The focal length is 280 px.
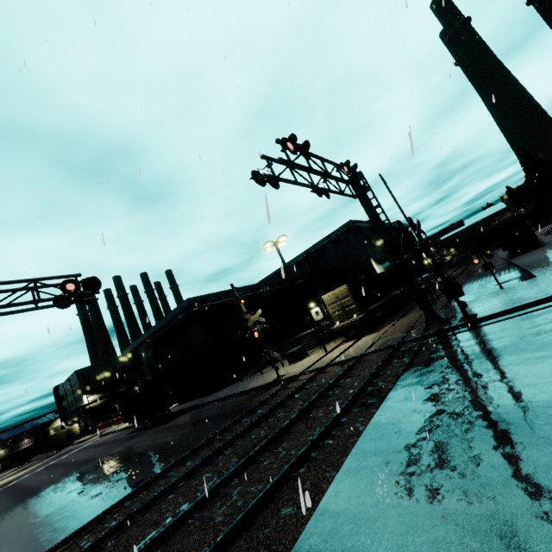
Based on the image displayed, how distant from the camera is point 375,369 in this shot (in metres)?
10.6

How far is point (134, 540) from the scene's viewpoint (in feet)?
22.2

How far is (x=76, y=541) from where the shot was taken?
7914 mm

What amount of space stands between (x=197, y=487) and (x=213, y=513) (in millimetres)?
2363

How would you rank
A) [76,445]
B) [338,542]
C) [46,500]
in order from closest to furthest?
[338,542] → [46,500] → [76,445]

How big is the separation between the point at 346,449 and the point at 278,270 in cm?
5477

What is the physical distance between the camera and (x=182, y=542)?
5637 mm

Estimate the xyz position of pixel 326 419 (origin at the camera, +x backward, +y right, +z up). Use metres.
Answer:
(-8.63, 1.58, -4.49)

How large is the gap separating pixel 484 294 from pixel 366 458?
52.1 feet

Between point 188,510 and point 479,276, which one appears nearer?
point 188,510

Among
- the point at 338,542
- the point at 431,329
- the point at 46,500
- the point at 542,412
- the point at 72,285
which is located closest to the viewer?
the point at 338,542

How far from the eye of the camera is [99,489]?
43.1 ft

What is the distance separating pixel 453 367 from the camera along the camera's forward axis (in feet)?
27.4

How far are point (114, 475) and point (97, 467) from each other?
6.54 m

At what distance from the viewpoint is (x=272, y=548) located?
14.6 feet

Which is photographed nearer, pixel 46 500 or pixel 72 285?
pixel 72 285

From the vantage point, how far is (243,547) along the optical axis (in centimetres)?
466

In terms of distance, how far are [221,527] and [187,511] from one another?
4.40ft

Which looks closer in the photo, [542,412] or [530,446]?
[530,446]

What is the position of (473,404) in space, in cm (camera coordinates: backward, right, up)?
(-600, 428, -278)

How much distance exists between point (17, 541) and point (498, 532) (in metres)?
16.9

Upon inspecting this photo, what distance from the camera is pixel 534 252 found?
77.9 ft

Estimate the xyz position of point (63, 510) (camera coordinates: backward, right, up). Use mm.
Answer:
(-12469, -9605, -10579)
